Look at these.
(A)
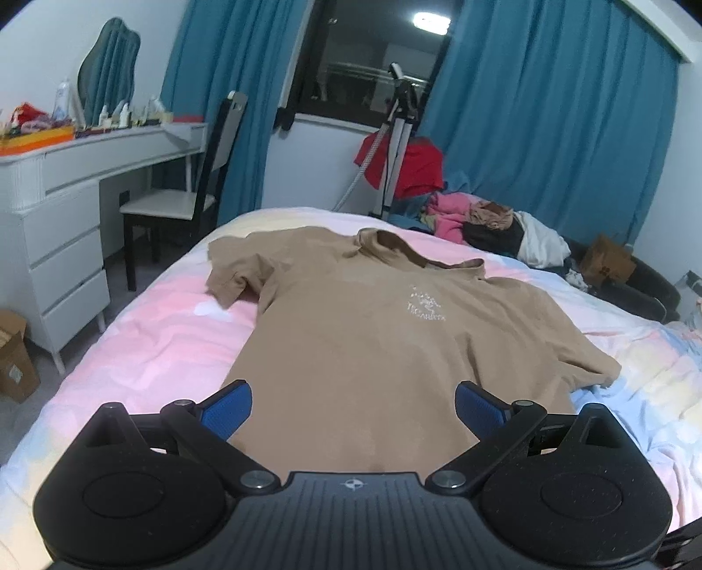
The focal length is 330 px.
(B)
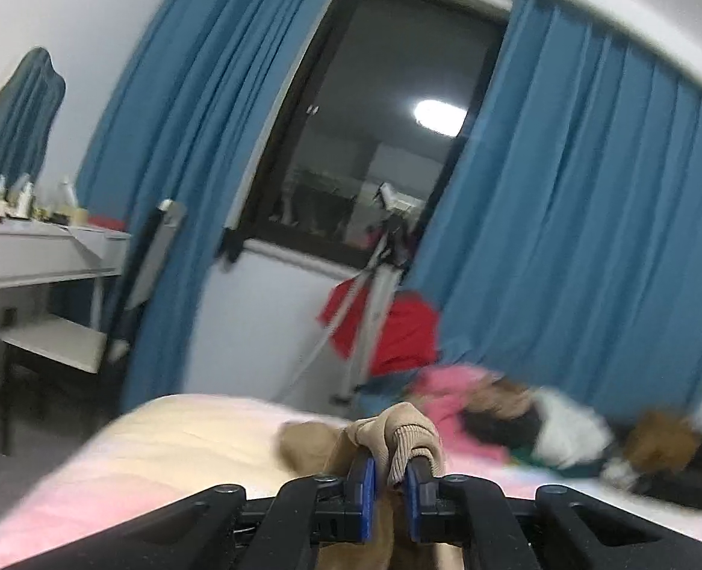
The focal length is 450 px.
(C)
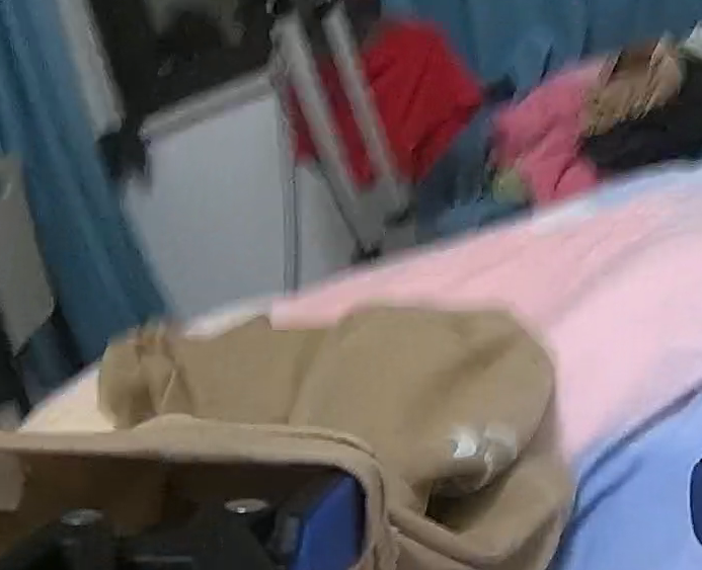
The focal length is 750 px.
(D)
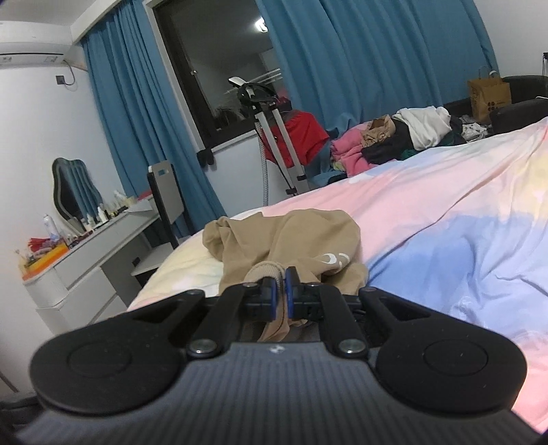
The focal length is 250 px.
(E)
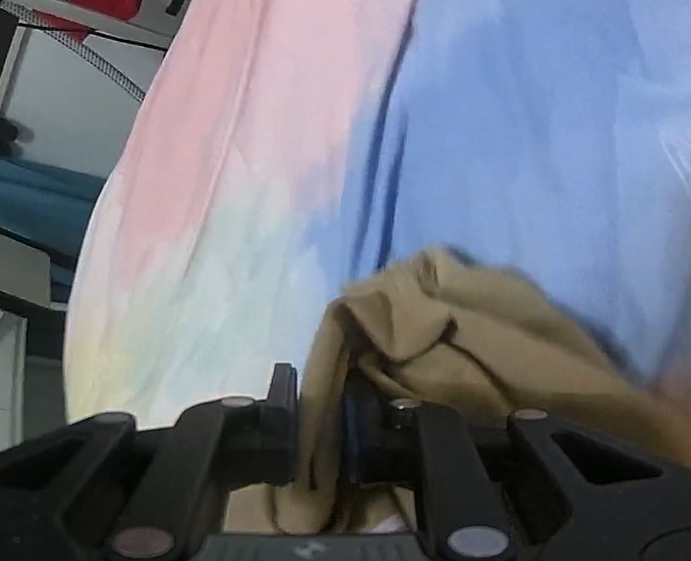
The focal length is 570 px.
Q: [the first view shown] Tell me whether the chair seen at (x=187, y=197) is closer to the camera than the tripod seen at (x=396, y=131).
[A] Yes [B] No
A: B
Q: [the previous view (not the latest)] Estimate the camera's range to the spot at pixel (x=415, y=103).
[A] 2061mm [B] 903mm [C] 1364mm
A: C
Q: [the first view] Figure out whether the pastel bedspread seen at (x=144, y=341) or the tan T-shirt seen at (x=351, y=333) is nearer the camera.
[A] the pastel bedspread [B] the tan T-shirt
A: A
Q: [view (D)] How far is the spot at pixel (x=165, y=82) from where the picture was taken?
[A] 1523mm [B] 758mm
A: A
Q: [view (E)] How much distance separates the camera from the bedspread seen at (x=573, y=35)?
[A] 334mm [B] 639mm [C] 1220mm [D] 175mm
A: D
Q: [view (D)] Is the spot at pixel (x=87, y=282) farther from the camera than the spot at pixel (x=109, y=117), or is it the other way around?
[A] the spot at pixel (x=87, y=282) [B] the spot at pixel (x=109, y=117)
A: B
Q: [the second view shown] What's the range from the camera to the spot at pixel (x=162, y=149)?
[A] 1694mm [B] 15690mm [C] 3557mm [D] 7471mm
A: A
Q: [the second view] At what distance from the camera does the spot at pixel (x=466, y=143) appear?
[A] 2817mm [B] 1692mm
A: B
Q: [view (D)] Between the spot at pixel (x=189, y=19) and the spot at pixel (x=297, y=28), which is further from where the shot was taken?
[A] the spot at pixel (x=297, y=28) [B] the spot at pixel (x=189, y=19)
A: B
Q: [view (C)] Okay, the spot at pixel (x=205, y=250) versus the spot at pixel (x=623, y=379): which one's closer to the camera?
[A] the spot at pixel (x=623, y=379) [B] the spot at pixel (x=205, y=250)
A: A
